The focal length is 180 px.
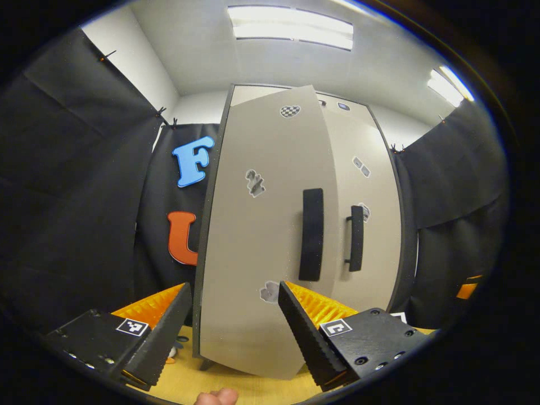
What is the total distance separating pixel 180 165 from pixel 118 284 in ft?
2.680

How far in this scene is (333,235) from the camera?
26.9 centimetres

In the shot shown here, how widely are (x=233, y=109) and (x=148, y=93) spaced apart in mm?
1464

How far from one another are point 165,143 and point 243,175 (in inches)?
36.32

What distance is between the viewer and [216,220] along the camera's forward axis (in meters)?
0.347

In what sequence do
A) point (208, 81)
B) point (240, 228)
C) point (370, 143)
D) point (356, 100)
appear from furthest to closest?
point (208, 81) → point (356, 100) → point (370, 143) → point (240, 228)

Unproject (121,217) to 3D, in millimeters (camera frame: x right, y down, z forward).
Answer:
(-664, 79, 606)

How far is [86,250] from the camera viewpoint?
0.384m

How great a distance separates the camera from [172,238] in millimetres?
790

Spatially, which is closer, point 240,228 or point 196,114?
point 240,228

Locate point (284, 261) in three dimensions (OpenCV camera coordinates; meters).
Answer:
(0.029, 0.115, 0.297)

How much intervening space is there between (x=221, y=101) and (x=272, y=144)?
5.987 ft

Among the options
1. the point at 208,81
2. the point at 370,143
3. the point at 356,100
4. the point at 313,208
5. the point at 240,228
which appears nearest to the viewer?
the point at 313,208

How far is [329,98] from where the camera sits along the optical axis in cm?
51.4

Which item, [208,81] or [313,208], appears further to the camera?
[208,81]

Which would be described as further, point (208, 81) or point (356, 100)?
point (208, 81)

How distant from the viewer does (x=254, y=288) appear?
29.6 centimetres

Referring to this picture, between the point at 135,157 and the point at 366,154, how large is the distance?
100.9cm

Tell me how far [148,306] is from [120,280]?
2.622ft

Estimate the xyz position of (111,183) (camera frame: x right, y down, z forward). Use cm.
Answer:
(-67.6, -10.3, 55.2)

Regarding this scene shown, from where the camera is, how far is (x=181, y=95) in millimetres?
1722

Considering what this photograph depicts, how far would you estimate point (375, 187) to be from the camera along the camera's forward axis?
0.414 metres

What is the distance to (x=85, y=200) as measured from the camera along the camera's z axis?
0.407 meters
